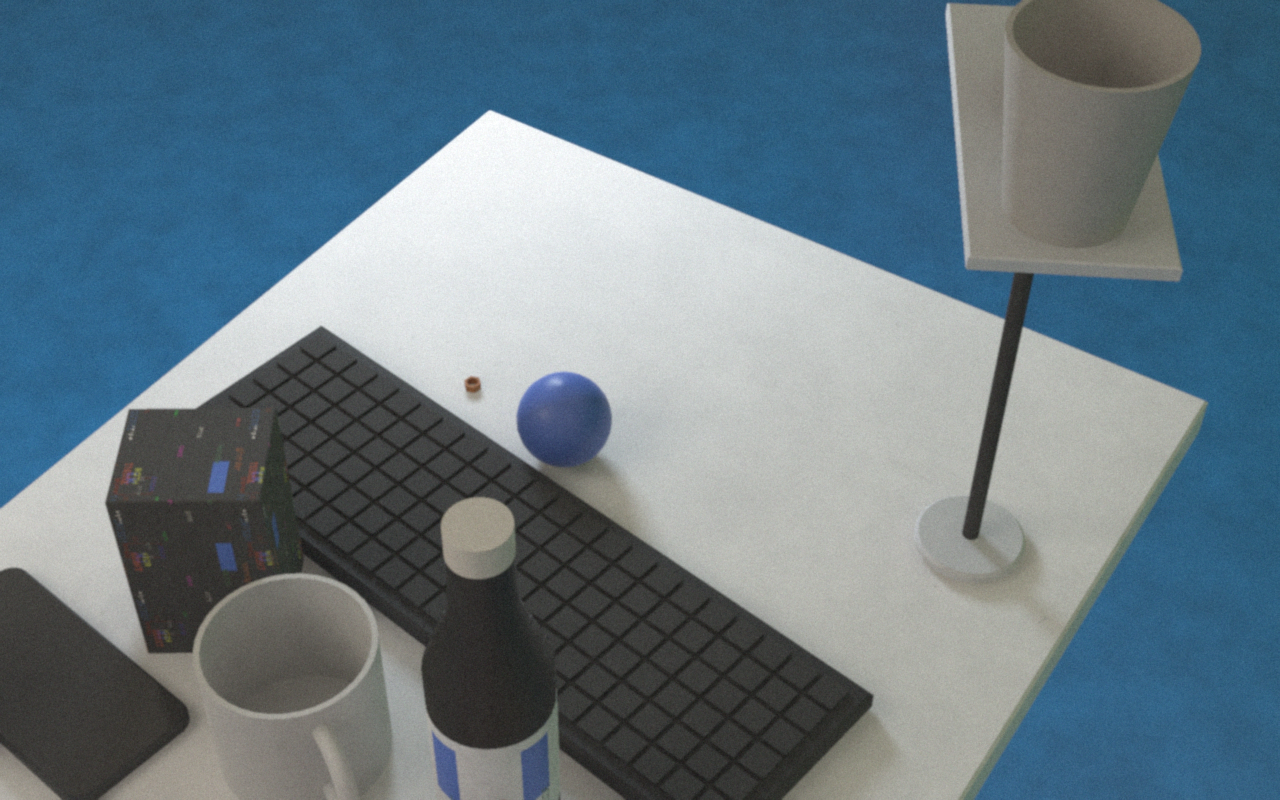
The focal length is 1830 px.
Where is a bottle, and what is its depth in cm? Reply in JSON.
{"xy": [489, 670], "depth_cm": 78.4}
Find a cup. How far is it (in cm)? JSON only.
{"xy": [1086, 130], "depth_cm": 73.0}
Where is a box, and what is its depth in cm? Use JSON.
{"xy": [199, 513], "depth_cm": 91.1}
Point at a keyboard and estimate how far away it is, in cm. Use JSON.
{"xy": [592, 585], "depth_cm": 100.9}
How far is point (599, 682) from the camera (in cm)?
95.8
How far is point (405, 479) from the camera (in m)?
1.065
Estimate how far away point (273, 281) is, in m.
2.270
